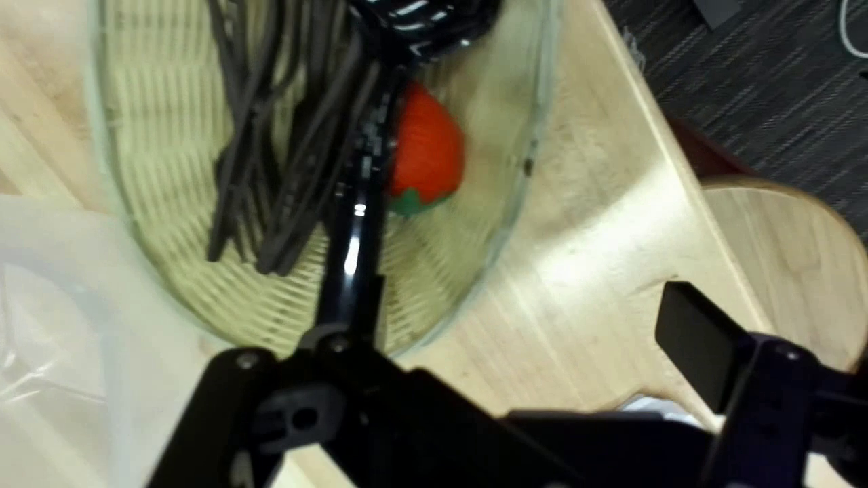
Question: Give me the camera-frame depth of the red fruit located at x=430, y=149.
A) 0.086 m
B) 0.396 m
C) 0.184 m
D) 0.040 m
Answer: C

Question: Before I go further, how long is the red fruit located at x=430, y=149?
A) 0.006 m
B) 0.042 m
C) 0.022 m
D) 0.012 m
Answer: B

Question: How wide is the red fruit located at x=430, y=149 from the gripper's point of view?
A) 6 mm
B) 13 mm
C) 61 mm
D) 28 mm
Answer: D

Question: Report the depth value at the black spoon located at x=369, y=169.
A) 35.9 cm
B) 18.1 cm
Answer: B

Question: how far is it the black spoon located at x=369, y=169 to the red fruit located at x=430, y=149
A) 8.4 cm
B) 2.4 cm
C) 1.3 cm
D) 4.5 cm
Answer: B

